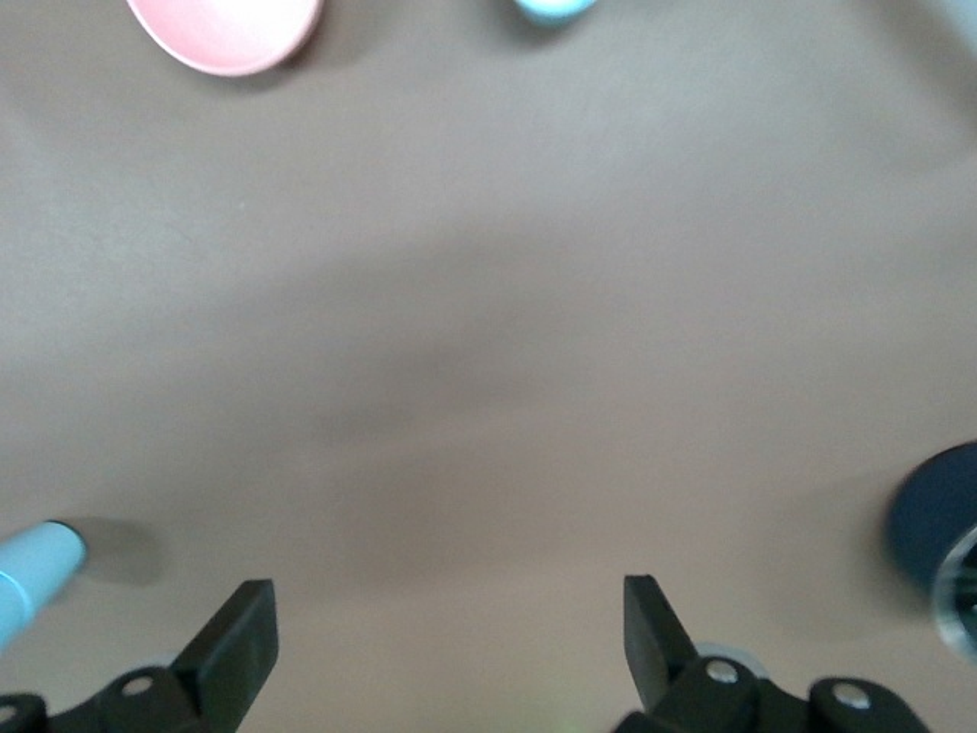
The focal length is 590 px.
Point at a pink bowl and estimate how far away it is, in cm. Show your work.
Location: (219, 37)
Edge pixels: (153, 38), (307, 38)
Size in the image = 307 - 153 = 154 px
Physical size ≈ 10.7 cm
Depth = focal length * physical size / size in the image = 590 * 10.7 / 154 = 41.0 cm
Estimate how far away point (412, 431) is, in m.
0.53
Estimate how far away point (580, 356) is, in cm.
49.2
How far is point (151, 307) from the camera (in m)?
0.51
